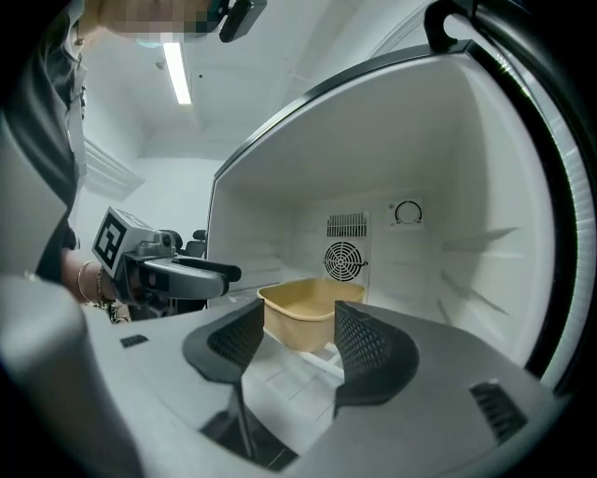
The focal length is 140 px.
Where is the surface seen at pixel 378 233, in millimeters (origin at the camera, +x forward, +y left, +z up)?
(245, -149, 4)

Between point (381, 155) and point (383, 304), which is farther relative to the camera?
point (383, 304)

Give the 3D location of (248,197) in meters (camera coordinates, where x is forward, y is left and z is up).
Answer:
(0.309, 0.116, 0.089)

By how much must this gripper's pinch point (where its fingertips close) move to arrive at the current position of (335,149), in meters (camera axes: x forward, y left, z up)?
(0.038, -0.049, 0.152)

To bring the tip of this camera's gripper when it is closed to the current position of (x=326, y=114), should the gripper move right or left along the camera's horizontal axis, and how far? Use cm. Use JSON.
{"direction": "right", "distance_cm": 3.2}

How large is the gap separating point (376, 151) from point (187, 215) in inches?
106.49

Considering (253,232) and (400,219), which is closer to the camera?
(400,219)

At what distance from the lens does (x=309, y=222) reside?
0.358m

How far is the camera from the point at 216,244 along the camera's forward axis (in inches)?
10.45

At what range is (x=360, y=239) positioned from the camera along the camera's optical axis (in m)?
0.267

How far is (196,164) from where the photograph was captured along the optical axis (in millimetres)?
2053

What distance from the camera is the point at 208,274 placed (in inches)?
4.86

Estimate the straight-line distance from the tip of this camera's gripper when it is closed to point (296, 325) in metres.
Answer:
0.047

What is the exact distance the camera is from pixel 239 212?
29.8 cm

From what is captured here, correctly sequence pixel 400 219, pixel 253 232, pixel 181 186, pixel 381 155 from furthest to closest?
1. pixel 181 186
2. pixel 253 232
3. pixel 400 219
4. pixel 381 155

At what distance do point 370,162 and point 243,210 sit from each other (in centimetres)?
26.5

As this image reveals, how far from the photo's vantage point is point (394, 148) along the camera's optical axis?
0.388 feet

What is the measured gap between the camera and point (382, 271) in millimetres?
232

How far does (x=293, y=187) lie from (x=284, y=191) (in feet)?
0.097

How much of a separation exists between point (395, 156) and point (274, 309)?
21.2 cm

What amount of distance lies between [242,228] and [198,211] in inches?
93.90

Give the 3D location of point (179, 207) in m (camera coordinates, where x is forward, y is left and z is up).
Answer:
(1.942, 2.013, 0.477)

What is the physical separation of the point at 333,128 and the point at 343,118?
0.61 inches

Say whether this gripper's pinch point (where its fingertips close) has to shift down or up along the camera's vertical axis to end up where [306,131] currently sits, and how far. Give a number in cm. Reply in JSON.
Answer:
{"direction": "up", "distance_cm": 15.9}

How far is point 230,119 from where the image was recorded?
210.6cm

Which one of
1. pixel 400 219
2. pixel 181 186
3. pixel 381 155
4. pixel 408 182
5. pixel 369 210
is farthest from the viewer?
pixel 181 186

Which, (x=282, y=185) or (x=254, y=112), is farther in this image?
(x=254, y=112)
